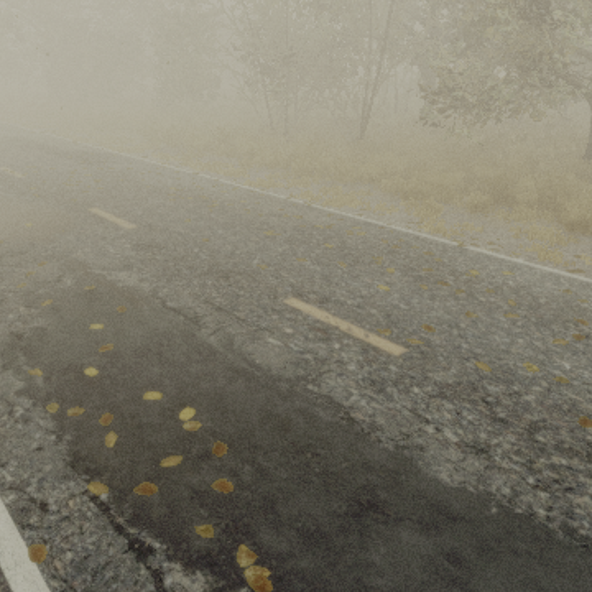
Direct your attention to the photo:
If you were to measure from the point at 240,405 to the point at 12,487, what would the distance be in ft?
5.96

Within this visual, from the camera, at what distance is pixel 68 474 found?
3593mm

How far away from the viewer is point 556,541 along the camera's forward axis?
3.48m

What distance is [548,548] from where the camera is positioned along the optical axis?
3430 millimetres

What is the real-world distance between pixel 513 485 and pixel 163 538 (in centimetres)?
232

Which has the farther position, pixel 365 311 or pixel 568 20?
pixel 568 20

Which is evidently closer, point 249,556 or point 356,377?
point 249,556

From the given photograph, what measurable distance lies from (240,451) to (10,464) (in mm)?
1699

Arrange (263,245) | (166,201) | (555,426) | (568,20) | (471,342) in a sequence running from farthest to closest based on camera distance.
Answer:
(568,20), (166,201), (263,245), (471,342), (555,426)

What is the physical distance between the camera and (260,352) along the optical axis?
5.11 metres

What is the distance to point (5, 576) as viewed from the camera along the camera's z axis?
115 inches

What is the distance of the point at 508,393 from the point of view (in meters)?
4.81

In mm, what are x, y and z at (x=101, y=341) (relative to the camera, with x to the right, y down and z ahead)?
(-1998, 459, 5129)

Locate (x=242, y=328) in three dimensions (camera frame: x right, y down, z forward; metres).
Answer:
(-0.59, 0.33, 5.51)

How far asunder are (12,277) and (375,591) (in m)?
5.62

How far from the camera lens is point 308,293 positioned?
6.36 meters

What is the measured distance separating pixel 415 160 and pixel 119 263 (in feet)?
32.3

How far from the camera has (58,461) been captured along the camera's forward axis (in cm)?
369

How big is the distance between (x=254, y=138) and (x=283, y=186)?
5.36 metres

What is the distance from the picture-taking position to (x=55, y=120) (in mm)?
21813

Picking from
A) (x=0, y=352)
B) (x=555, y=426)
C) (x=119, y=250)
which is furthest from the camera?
(x=119, y=250)

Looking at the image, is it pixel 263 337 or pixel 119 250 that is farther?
pixel 119 250

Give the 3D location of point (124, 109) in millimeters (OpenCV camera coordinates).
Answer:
(-8538, -9258, 24545)
